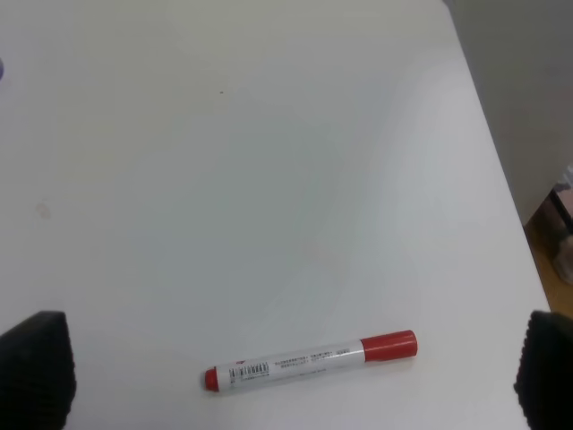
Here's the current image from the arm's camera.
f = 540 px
- Of the spot at (284, 227) and the red-capped marker at (309, 361), which one is farther from the camera?
- The spot at (284, 227).
- distance camera the spot at (298, 334)
- 380 millimeters.
- Along the viewing direction, how far away is the spot at (400, 28)?
- 589 millimeters.
- In this picture, how far from the camera is the spot at (362, 306)?
- 393 millimeters.
- the spot at (29, 62) further from lens than the spot at (514, 395)
True or false?
- True.
- What is the distance between the red-capped marker at (309, 361) and the spot at (284, 227), measured point to point?
- 117 millimeters.
- How far away from the viewer does the spot at (136, 287) sit?
- 399 millimeters.
